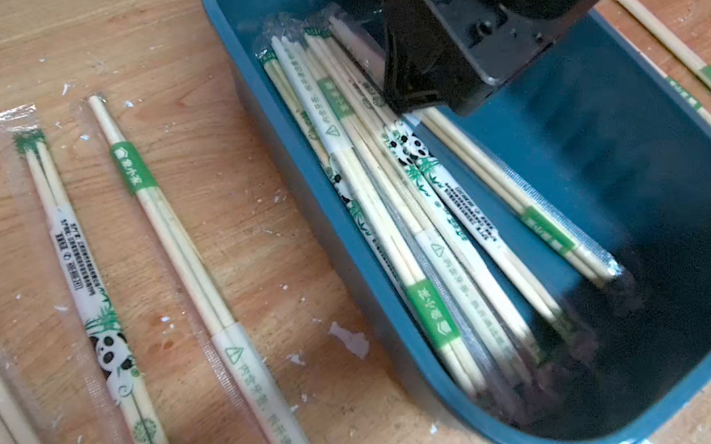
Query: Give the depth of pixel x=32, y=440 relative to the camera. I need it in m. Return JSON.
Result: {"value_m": 0.156}
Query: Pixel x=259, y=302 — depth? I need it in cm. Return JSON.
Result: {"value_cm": 19.4}
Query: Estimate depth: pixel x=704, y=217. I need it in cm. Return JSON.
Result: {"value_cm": 19.9}
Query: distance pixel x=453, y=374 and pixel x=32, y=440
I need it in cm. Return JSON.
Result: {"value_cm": 15.9}
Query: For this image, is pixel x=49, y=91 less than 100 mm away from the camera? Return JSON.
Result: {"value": false}
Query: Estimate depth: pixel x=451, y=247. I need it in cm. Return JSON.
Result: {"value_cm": 21.0}
